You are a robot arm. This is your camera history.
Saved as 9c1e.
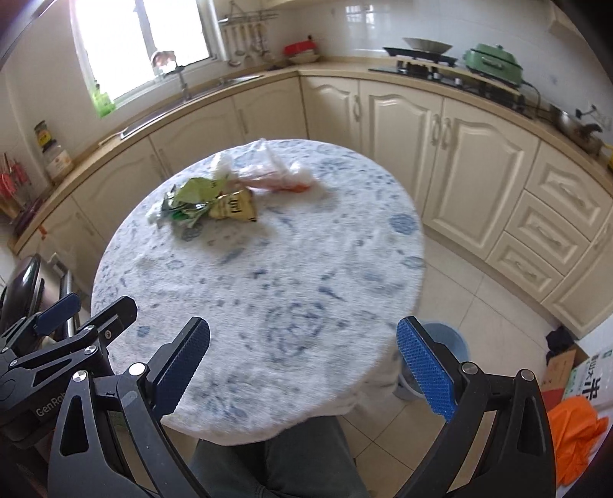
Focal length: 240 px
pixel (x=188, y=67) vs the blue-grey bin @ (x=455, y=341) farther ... Pixel (x=188, y=67)
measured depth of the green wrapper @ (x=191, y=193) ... 31.3 cm
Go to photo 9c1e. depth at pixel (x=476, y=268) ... 97.0 cm
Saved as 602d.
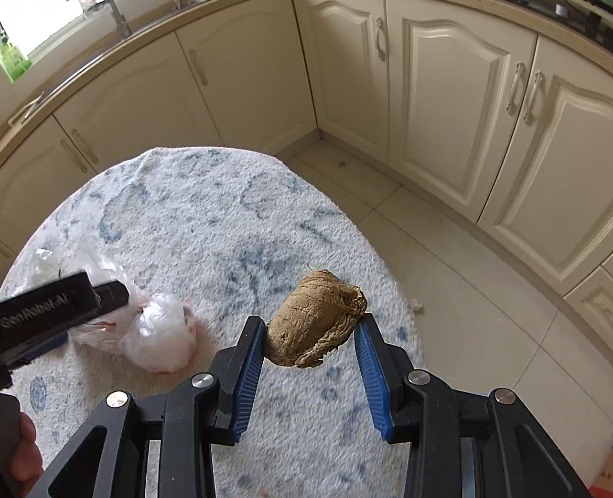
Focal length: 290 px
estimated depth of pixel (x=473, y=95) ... 57.3 cm
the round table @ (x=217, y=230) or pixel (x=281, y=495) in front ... Pixel (x=281, y=495)
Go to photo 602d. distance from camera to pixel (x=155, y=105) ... 74.0 cm
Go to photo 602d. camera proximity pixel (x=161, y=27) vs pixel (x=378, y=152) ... Pixel (x=161, y=27)
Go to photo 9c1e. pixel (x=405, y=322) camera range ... 10.5 cm
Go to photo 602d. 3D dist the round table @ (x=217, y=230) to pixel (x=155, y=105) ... 77.4 cm
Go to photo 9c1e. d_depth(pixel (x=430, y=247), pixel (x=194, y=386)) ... 91.0 cm
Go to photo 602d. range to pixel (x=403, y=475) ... 11.6 cm
